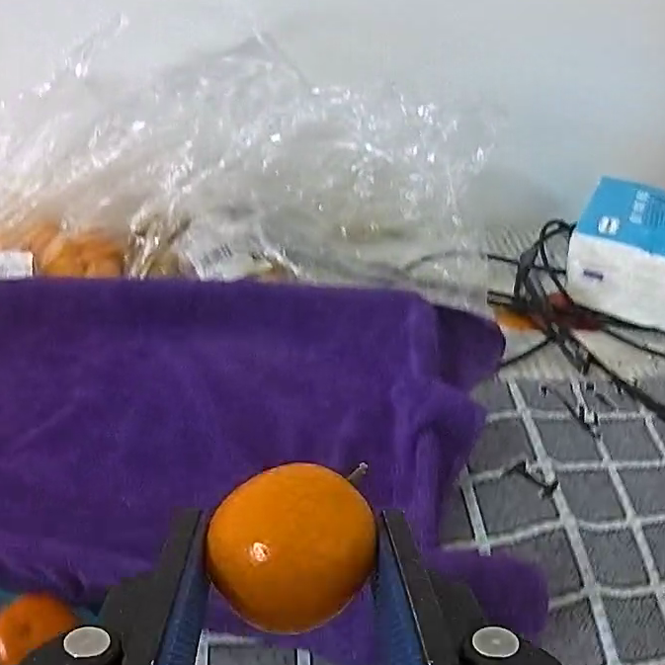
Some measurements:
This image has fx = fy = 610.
To line the orange @ (x=291, y=544) up vertically with the blue-and-white tissue pack in the picture, must the orange @ (x=291, y=544) slide to the right?
(1) no
(2) yes
Answer: (2) yes
If this image were projected onto a thin screen and watched from in front of the screen, would the orange @ (x=291, y=544) appear to the right or left of the blue-and-white tissue pack?
(1) left
(2) right
Answer: (1) left
Is the statement that the blue-and-white tissue pack outsizes the orange @ (x=291, y=544) in real life untrue?
(1) yes
(2) no
Answer: (2) no
Cropping in from just one edge, from which edge, top or bottom, would the blue-and-white tissue pack survive longer than the orange @ (x=291, y=544)?
(1) bottom
(2) top
Answer: (1) bottom
Is the statement that the blue-and-white tissue pack outsizes the orange @ (x=291, y=544) in real life untrue?
(1) no
(2) yes
Answer: (1) no
